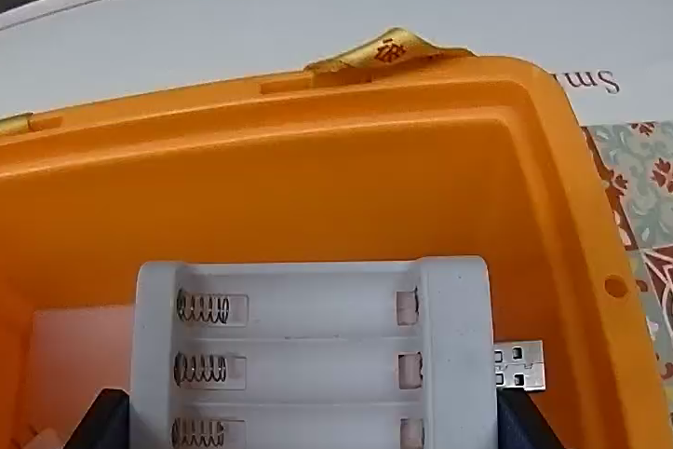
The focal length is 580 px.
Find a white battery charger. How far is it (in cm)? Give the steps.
Location: (280, 373)
Endpoints: (132, 375), (503, 368)
Span in pixels = sqrt((503 - 132)^2 + (375 - 368)^2) = 371 px
Real span ≈ 7.6 cm
Depth = focal length * real span / span in pixels = 580 * 7.6 / 371 = 11.9 cm
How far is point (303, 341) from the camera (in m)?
0.119
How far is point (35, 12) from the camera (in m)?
0.534
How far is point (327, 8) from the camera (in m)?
0.461
